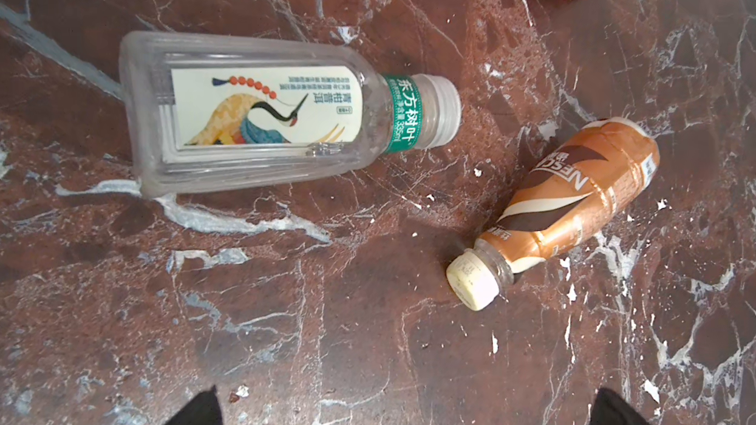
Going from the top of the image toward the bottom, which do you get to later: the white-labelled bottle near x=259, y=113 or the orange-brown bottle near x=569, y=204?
the orange-brown bottle
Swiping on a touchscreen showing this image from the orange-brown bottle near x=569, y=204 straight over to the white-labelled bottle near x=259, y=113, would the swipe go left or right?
left
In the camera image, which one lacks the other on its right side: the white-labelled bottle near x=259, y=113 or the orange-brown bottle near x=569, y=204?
the orange-brown bottle
